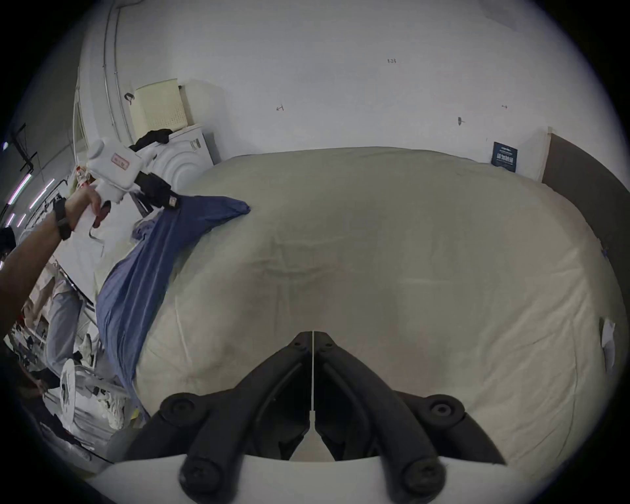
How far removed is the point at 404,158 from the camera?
0.61 m

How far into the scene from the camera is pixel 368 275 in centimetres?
24.9

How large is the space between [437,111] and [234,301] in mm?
1088

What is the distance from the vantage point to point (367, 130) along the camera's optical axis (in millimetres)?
803

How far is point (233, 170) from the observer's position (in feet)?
2.66

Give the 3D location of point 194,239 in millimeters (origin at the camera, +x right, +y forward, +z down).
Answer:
(-272, 363, -29)

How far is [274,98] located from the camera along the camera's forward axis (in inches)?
32.48

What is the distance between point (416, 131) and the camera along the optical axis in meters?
0.71

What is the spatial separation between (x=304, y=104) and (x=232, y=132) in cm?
58.2

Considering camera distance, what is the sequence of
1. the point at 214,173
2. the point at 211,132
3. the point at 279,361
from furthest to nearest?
the point at 211,132 → the point at 214,173 → the point at 279,361

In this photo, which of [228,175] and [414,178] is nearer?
[414,178]

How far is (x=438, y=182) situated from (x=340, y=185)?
0.945 ft

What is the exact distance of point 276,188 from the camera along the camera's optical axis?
20.50 inches

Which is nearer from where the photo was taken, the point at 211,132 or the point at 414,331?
the point at 414,331

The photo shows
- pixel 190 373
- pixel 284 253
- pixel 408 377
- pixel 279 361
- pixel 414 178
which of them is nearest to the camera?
pixel 279 361

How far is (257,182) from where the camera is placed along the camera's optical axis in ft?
1.95

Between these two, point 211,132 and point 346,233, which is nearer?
point 346,233

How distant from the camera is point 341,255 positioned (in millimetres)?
283

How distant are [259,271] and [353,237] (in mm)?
164

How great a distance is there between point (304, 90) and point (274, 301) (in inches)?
41.85

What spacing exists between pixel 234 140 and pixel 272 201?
1040 millimetres

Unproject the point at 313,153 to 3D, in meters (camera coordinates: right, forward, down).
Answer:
(-0.008, 0.834, -0.488)

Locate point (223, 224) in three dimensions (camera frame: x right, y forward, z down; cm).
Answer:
(-22.0, 41.1, -6.8)
